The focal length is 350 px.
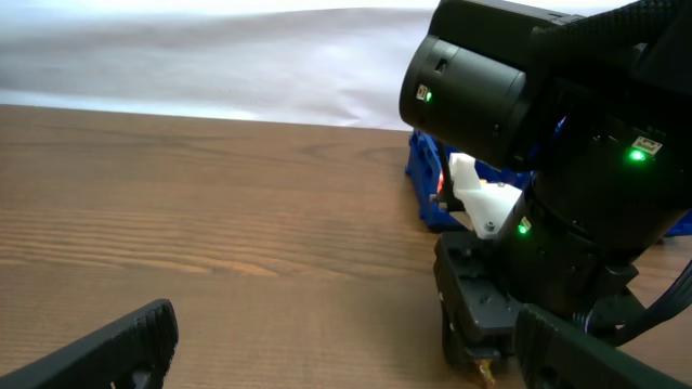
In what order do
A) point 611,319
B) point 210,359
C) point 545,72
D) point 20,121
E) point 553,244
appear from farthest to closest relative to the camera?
point 20,121, point 210,359, point 611,319, point 553,244, point 545,72

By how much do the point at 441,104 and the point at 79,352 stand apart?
5.97 inches

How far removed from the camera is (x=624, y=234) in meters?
0.147

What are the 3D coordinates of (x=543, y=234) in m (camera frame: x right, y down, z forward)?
(0.093, 0.019, 0.168)

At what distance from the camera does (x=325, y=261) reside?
0.340m

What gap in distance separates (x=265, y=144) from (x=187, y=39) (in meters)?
0.195

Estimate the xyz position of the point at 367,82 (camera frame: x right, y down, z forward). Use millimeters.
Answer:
(34, -177, 560)

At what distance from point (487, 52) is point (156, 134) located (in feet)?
1.696

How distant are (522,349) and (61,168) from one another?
21.08 inches

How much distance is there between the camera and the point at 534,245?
0.172 m

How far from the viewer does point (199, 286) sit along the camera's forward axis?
0.989ft

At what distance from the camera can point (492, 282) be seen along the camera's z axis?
19.7cm

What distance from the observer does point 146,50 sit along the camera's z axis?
0.526 meters

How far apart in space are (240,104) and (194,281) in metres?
0.355

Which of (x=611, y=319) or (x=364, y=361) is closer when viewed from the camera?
(x=611, y=319)

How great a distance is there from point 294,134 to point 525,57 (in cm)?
45.7

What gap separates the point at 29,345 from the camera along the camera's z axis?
245 mm

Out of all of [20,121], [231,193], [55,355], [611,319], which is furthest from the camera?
[20,121]

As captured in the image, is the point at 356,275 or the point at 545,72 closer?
the point at 545,72

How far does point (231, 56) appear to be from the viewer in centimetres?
53.4

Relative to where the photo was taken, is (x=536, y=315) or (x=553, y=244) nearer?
(x=536, y=315)

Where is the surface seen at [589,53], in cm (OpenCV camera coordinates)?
(8.7, -5.0, 12.6)

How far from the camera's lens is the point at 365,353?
26.3 cm
